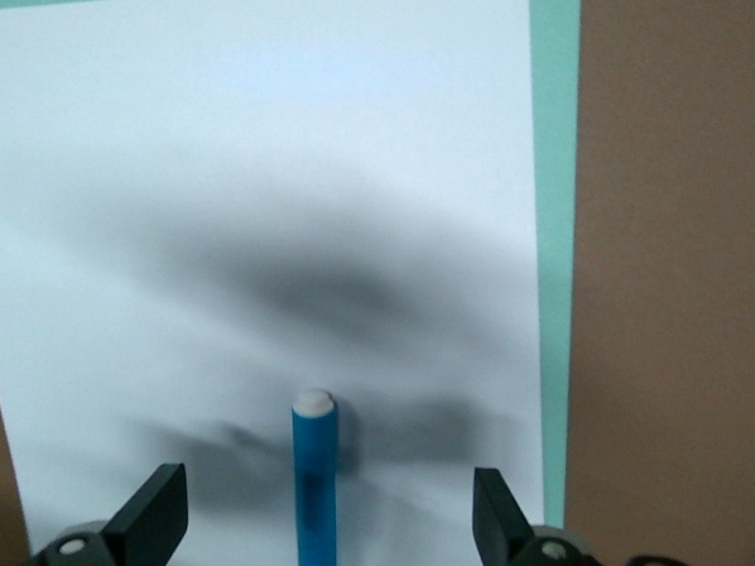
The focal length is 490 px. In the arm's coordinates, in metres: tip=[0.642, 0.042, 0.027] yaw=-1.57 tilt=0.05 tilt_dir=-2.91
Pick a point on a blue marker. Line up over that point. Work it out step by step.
Blue marker: at (315, 412)
Going straight down, the gripper lands at: (336, 452)
Gap right in the picture ≈ -0.007 m
Gap up in the picture ≈ 0.016 m
Picture right, in the arm's axes = (cos(yaw), sin(yaw)) = (cos(-1.57), sin(-1.57)) = (0.001, -1.000)
Picture up, in the arm's axes = (-sin(yaw), cos(yaw)) = (1.000, 0.001)
Move = gap right * picture right + gap up * picture up = -0.007 * (0.001, -1.000) + 0.016 * (1.000, 0.001) = (0.016, 0.007) m
Goal = tip + move = (0.642, 0.042) + (0.016, 0.007) = (0.658, 0.049) m
Distance to move = sqrt(0.016^2 + 0.007^2) = 0.017 m
Lined up before moving (within 0.02 m)? 0.017 < 0.02, so yes
